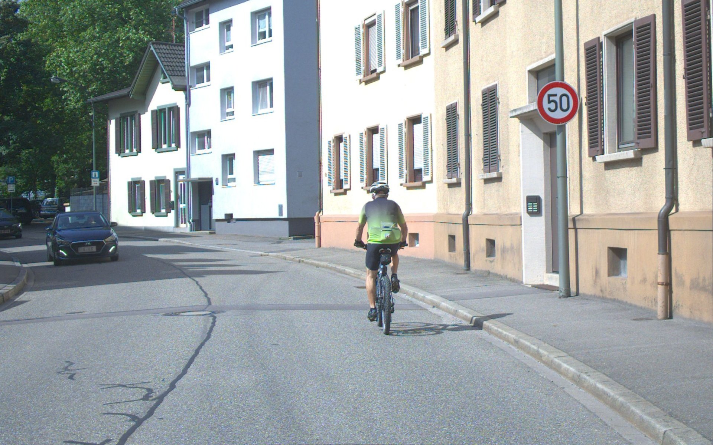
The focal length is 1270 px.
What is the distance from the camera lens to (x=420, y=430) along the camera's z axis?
8514 mm

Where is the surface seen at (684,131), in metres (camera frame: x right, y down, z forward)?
(3.60, -0.94, 13.85)

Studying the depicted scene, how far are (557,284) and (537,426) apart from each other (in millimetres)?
11298

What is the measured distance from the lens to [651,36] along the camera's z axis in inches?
584

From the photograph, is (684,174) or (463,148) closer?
(684,174)

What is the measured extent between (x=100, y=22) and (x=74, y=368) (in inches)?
2478

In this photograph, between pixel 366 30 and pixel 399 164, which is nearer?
pixel 399 164

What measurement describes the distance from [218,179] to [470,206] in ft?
103

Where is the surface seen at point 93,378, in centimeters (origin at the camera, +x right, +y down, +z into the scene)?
(-234, 144, 1145)

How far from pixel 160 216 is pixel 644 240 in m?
47.8

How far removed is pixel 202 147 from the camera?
187 feet

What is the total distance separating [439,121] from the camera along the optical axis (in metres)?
28.4

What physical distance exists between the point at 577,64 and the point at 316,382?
8653mm

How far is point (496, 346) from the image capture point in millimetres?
13625

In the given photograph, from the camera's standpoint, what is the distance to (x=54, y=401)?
1017cm

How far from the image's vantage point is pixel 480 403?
32.0ft

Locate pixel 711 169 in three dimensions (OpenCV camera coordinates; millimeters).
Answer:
(3711, -497, 13202)

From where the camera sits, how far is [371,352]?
42.3 feet

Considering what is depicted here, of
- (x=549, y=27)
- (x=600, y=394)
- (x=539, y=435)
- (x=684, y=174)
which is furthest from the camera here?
(x=549, y=27)

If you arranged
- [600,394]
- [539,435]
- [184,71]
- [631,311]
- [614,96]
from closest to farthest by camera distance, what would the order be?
1. [539,435]
2. [600,394]
3. [631,311]
4. [614,96]
5. [184,71]

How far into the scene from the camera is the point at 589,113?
17.3m

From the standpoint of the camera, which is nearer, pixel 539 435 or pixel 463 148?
pixel 539 435

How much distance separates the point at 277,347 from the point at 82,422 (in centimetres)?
450
